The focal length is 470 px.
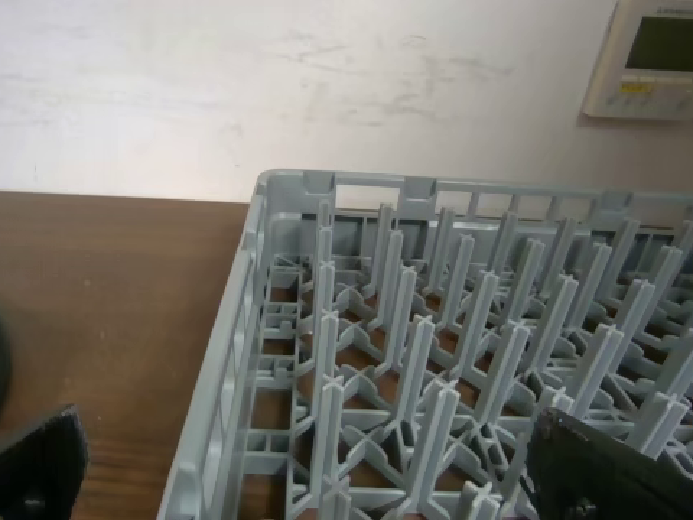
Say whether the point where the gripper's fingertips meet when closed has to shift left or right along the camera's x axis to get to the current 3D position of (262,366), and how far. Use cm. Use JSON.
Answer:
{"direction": "left", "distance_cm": 5.3}

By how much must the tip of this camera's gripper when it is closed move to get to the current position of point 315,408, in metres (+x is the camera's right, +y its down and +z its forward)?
(-0.012, 0.060, 0.204)

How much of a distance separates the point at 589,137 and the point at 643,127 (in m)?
0.06

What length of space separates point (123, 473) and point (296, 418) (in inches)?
4.19

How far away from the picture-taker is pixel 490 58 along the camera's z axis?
541mm

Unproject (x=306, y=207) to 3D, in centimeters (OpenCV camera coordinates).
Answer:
(-3.8, -4.9, 43.2)

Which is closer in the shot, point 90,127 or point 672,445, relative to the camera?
point 672,445

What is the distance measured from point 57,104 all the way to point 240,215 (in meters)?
0.26

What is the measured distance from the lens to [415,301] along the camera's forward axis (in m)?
0.43

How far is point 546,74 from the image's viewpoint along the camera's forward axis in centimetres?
55.3

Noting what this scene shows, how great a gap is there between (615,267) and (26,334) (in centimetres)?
50.8

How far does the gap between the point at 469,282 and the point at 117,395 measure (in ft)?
1.04

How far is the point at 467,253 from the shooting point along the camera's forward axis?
0.39 m

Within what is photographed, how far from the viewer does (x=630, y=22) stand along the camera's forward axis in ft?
1.71

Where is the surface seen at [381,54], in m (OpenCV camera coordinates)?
(0.039, -0.232, 0.531)

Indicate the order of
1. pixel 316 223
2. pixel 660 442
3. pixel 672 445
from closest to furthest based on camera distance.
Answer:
1. pixel 660 442
2. pixel 672 445
3. pixel 316 223

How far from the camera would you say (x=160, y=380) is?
1.065ft

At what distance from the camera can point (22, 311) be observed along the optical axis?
37.3cm

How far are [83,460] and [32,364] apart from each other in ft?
0.96

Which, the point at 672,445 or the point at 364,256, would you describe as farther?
the point at 364,256

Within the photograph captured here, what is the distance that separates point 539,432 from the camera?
96 millimetres

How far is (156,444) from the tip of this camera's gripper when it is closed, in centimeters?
22.9

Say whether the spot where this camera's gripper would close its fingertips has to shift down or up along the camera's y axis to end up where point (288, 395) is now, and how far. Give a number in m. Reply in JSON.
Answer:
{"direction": "down", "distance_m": 0.059}

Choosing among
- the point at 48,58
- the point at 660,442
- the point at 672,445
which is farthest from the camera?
the point at 48,58

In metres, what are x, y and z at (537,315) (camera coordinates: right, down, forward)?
(0.164, 0.048, 0.419)

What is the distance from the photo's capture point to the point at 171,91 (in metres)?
0.53

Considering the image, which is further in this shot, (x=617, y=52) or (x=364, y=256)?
(x=617, y=52)
